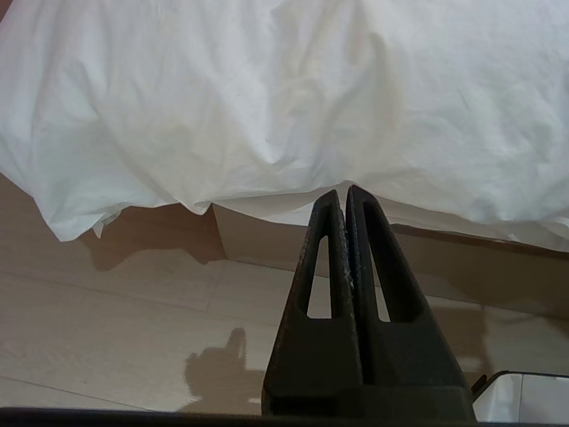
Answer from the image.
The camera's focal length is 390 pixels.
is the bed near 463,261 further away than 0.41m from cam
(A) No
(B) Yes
B

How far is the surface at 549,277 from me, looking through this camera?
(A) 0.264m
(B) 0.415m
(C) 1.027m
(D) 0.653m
D

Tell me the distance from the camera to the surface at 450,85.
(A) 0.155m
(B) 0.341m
B

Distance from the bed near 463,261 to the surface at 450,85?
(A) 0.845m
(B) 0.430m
B

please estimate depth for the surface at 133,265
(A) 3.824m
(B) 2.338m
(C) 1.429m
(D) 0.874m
D

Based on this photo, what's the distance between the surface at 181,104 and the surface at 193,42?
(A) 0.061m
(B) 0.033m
A

